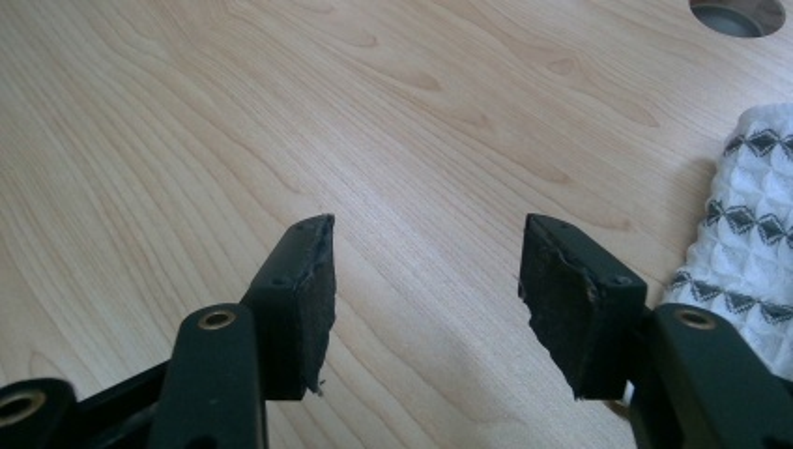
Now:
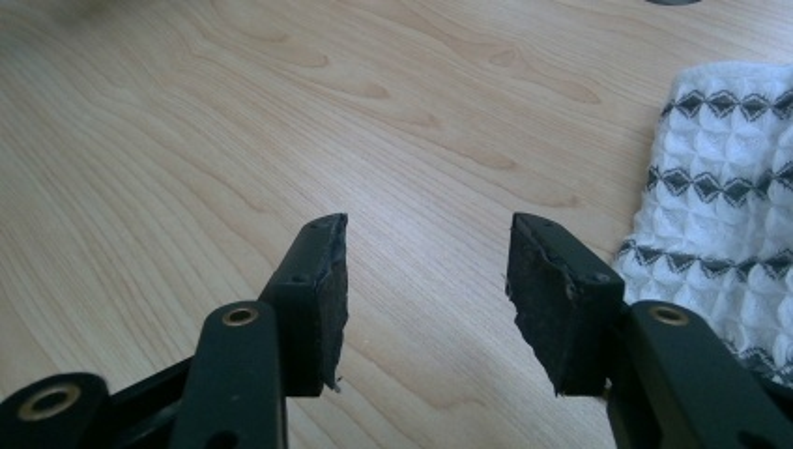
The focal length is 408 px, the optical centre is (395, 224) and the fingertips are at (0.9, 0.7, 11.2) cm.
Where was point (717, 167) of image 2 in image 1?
[783, 210]
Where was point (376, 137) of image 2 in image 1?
[425, 130]
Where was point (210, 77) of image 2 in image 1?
[247, 41]
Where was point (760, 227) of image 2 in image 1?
out of view
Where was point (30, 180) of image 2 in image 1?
[39, 125]
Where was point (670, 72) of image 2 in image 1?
[731, 104]
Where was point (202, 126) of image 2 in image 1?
[236, 92]
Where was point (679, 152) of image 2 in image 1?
[746, 190]
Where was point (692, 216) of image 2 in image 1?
[753, 256]
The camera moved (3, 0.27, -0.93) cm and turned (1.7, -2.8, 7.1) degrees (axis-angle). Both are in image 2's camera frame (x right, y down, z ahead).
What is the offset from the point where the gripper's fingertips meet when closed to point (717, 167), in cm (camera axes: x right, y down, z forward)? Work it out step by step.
In image 1: (783, 210)
Lens distortion: small
Without the rotation = (783, 210) rotated by (-1.7, 2.8, -7.1) degrees = (818, 170)
Disparity in x = 818 - 717 = 101 px
Pixels from centre = 818 - 395 = 423 px
Depth = (focal length * move right - pixels from centre * move ahead) / disparity = (408 * 3 - 423 * (-0.93)) / 101 = (1224 - (-393.39)) / 101 = 1617.39 / 101 = 16.0 cm
Right of the camera ~ 12.8 cm
Down from the camera ~ -2.2 cm
Offset = (right, down, depth) - fingertips = (12.8, -2.2, 16.0) - (0.9, 0.7, 11.2) = (11.9, -2.9, 4.8) cm
Between the fingers? no
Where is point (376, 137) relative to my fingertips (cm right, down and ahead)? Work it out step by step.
In image 1: (425, 130)
Lens distortion: small
Without the rotation = (425, 130) rotated by (-1.7, 2.8, -7.1) degrees = (434, 138)
Disparity in x = 434 - 376 = 58 px
Pixels from centre = 434 - 395 = 39 px
Depth = (focal length * move right - pixels from centre * move ahead) / disparity = (408 * 3 - 39 * (-0.93)) / 58 = (1224 - (-36.27)) / 58 = 1260.27 / 58 = 21.7 cm
Right of the camera = (x - centre x) * depth / focal length = (376 - 395) * 21.7 / 408 = -1.0 cm
Down from the camera = (y - centre y) * depth / focal length = (137 - 224) * 21.7 / 408 = -4.6 cm
Offset = (right, down, depth) - fingertips = (-1.0, -4.6, 21.7) - (0.9, 0.7, 11.2) = (-1.9, -5.3, 10.5) cm
Between the fingers? no
